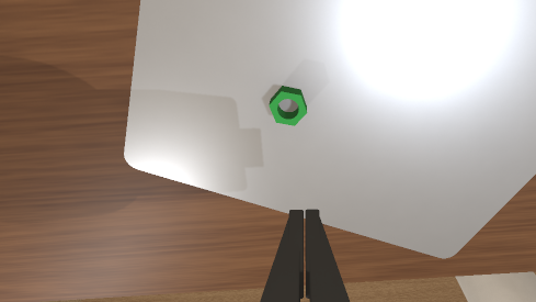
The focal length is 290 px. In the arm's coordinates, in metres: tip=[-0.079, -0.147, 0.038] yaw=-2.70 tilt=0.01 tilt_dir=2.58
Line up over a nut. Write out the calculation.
Nut: at (288, 115)
Going straight down, the gripper lands at: (303, 148)
Offset right in the image ≈ -0.008 m
Offset up in the image ≈ 0.026 m
Image right, in the arm's axes = (cos(yaw), sin(yaw)) = (cos(-2.70), sin(-2.70)) = (-0.904, -0.427)
Image up, in the arm's axes = (-sin(yaw), cos(yaw)) = (0.427, -0.904)
Move = offset right × image right + offset up × image up = -0.008 × (-0.904, -0.427) + 0.026 × (0.427, -0.904) = (0.018, -0.020) m
Target = tip + move = (-0.079, -0.147) + (0.018, -0.020) = (-0.061, -0.167) m
Length of the move = √(0.018² + (-0.020)²) = 0.027 m
Lined up already (within 0.02 m)? 0.027 ≥ 0.02, so no
